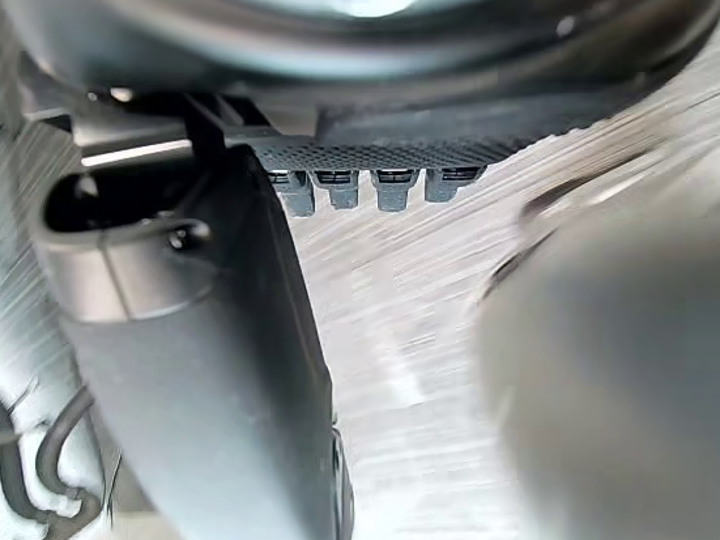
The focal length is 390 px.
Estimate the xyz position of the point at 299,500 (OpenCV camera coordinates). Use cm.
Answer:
(-1.1, 4.3, 7.1)

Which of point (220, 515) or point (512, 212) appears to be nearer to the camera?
point (220, 515)

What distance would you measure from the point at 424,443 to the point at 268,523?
759 mm

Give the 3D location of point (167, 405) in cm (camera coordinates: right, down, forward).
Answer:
(-2.7, 1.9, 5.5)

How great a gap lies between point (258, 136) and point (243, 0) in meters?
0.027

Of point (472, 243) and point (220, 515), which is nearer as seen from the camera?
point (220, 515)

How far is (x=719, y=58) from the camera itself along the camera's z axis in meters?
0.432

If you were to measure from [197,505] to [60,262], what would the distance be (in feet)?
0.144

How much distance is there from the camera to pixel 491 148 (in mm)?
74

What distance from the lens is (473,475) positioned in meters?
0.726

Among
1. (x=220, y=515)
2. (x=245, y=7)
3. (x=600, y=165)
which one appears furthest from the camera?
(x=600, y=165)

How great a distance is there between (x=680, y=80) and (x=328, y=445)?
581 mm

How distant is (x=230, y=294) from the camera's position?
0.054 metres

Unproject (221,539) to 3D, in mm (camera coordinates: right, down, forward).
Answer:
(-24, 47, 67)

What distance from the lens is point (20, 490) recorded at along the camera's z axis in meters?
0.696

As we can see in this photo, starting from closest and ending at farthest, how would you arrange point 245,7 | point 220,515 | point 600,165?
1. point 245,7
2. point 220,515
3. point 600,165

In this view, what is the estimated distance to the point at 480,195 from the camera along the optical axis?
1.896 feet

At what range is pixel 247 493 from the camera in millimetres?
64

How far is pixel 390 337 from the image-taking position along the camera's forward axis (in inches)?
28.15

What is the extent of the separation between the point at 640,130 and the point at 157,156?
0.580m

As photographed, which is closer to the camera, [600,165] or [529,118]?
[529,118]

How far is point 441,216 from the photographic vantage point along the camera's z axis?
0.610m

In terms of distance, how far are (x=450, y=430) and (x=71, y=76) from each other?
77.2 cm
